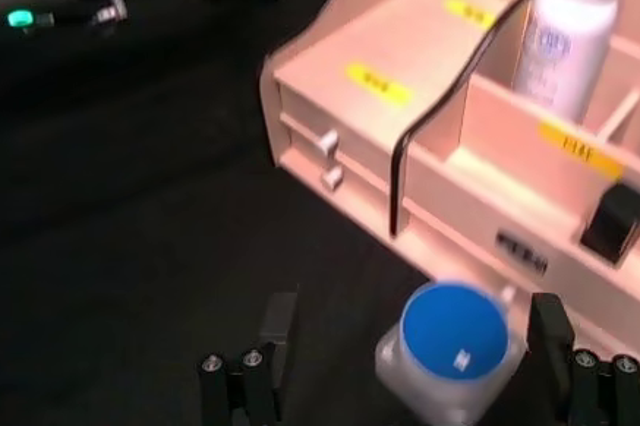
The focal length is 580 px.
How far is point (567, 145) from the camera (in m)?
0.311
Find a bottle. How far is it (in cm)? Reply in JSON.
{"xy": [571, 19], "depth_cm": 28.6}
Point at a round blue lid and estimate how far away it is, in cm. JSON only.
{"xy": [454, 330], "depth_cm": 27.9}
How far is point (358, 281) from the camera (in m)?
0.358
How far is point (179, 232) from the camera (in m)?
0.382
